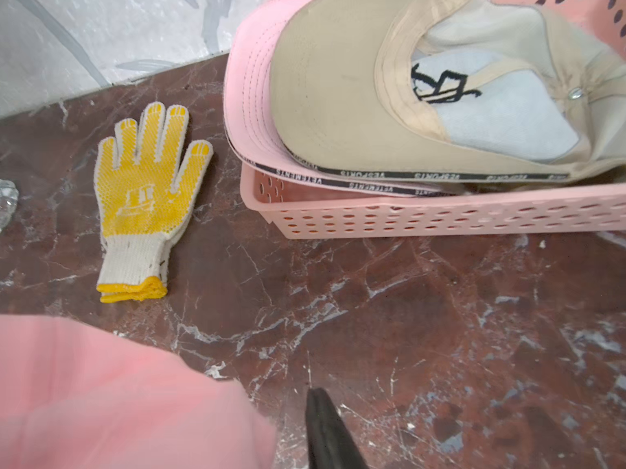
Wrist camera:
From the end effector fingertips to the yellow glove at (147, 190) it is 0.28 metres.
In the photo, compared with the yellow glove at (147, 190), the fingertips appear lower.
